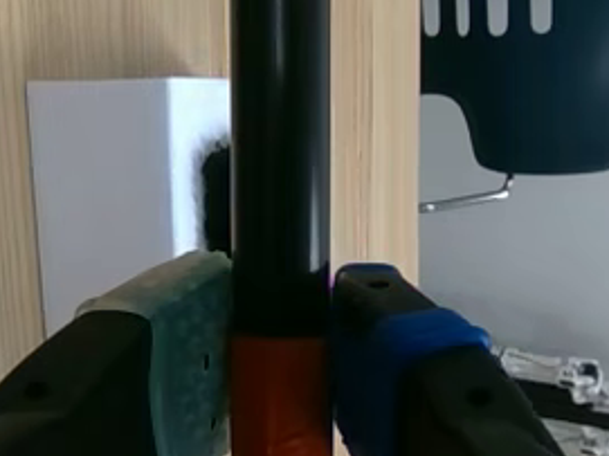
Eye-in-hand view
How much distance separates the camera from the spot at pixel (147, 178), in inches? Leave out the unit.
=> 13.2
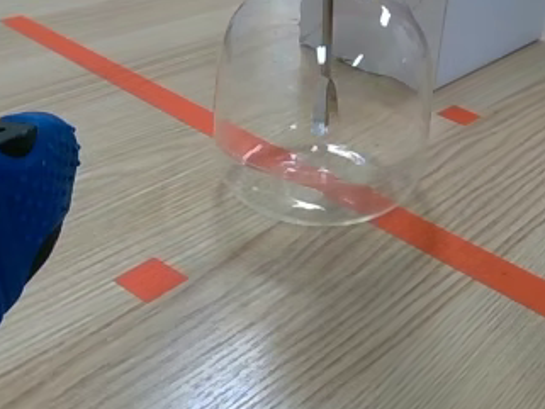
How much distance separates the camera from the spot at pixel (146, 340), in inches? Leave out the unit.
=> 9.0
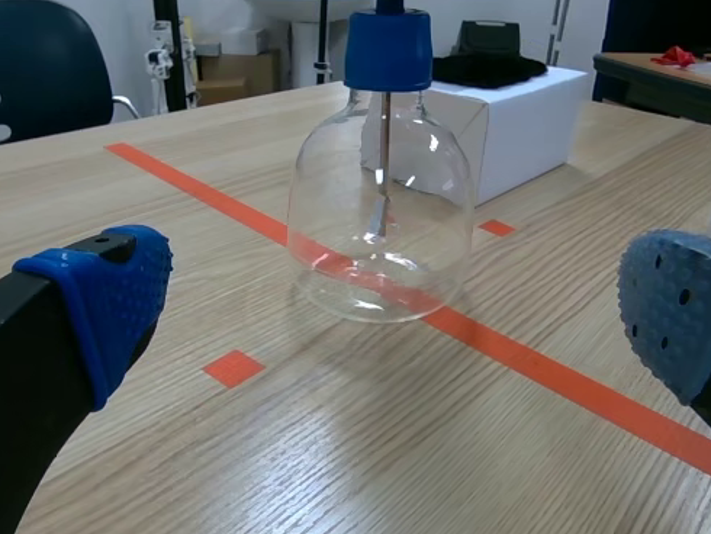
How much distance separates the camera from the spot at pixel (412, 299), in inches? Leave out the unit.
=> 10.7
